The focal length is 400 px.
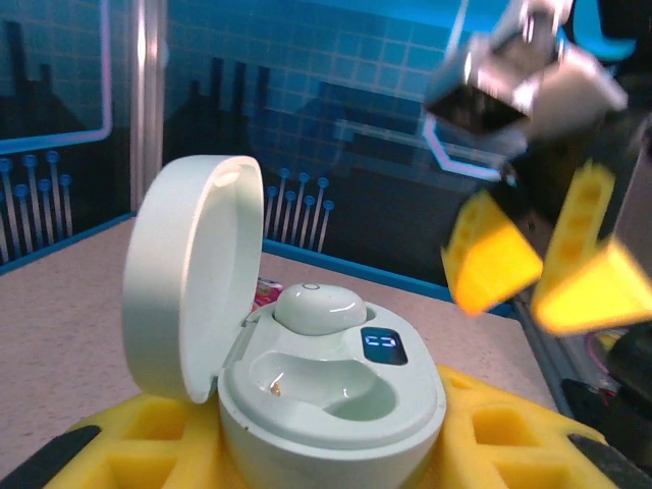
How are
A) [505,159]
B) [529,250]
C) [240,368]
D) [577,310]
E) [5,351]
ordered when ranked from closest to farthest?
[240,368] < [577,310] < [529,250] < [5,351] < [505,159]

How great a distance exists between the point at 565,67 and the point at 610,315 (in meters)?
0.106

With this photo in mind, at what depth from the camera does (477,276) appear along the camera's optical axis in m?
0.207

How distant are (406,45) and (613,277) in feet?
1.870

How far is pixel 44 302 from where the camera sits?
46.8 cm

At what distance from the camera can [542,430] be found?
6.1 cm

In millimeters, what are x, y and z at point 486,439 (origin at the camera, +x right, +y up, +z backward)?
(28, -34, -68)

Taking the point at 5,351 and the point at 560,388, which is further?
the point at 560,388

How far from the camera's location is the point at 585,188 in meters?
0.156

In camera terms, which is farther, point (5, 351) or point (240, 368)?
point (5, 351)

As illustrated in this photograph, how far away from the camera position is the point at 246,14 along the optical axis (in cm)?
64.4

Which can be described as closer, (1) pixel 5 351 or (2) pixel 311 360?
(2) pixel 311 360

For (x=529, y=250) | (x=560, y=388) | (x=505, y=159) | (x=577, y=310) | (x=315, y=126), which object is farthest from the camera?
(x=315, y=126)

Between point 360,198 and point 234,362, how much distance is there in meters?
0.652

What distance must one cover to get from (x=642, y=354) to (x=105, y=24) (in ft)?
2.651

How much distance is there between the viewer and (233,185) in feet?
0.269

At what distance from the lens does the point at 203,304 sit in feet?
0.238

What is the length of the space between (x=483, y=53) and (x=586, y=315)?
0.113m

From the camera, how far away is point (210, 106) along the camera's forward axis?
2.331 ft

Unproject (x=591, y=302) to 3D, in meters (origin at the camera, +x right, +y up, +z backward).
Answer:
(0.097, -0.021, -0.143)

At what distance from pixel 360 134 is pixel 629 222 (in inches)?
22.24

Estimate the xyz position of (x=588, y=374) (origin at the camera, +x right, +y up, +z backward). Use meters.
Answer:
(0.357, -0.177, -0.533)

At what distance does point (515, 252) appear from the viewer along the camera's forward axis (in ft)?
0.708
